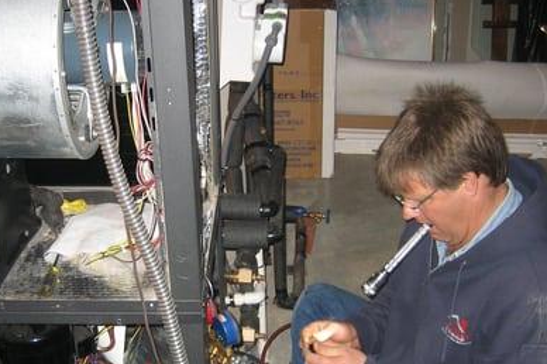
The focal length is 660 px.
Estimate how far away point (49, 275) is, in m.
1.194
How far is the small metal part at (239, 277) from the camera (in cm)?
162.4
